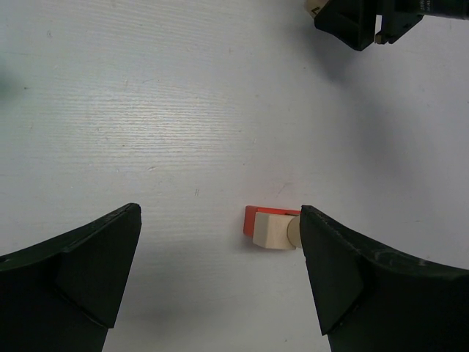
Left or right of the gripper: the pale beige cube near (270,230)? Right
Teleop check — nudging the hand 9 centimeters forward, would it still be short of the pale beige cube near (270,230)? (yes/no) No
